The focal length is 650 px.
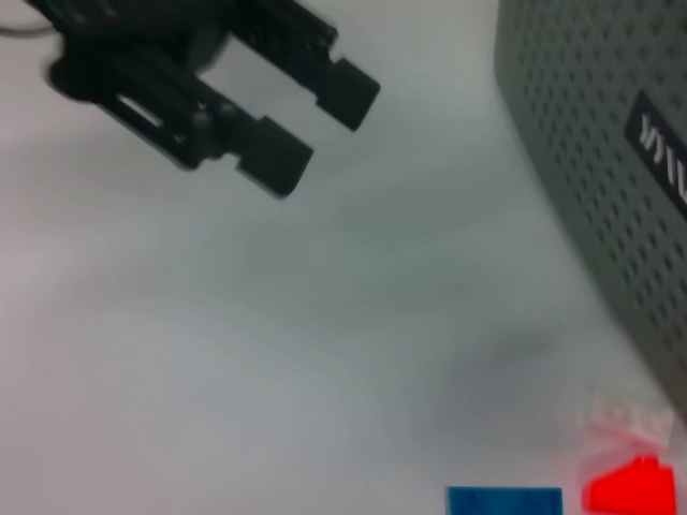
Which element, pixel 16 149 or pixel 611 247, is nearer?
pixel 611 247

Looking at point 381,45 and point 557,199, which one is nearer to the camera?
point 557,199

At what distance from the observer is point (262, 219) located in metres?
0.340

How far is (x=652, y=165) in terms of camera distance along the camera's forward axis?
0.713ft

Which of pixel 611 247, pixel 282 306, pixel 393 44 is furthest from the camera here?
pixel 393 44

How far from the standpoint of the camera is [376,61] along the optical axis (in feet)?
1.237

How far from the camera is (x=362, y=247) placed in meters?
0.328

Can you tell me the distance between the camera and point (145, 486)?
0.945 ft

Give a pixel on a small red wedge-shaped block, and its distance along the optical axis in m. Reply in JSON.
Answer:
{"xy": [632, 488], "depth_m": 0.261}

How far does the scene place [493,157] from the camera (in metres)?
0.343

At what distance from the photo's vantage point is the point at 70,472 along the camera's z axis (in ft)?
0.963

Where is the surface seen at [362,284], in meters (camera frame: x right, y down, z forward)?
(0.006, 0.012, 0.319)

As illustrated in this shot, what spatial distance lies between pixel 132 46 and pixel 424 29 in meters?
0.253

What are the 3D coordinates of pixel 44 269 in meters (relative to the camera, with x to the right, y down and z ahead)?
(-0.157, 0.005, 0.338)

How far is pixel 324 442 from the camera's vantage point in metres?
0.289

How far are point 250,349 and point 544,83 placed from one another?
17.7 cm

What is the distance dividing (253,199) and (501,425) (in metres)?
0.168

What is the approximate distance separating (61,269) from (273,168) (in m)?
0.210
